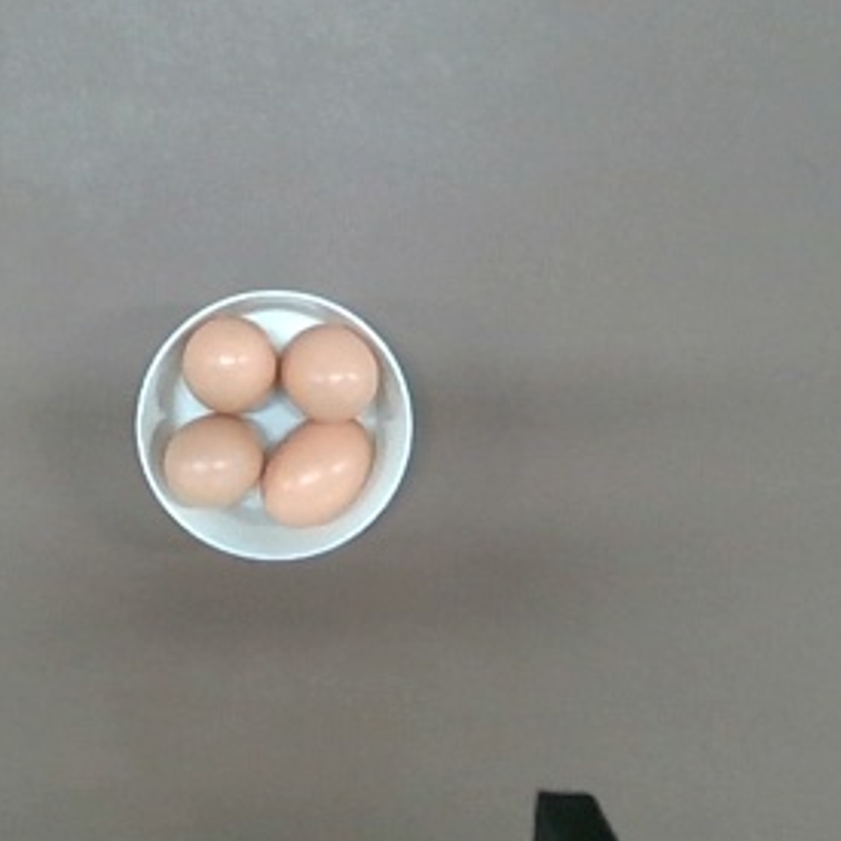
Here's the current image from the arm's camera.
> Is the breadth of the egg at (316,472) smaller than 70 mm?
Yes
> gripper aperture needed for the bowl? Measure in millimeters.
About 120 mm
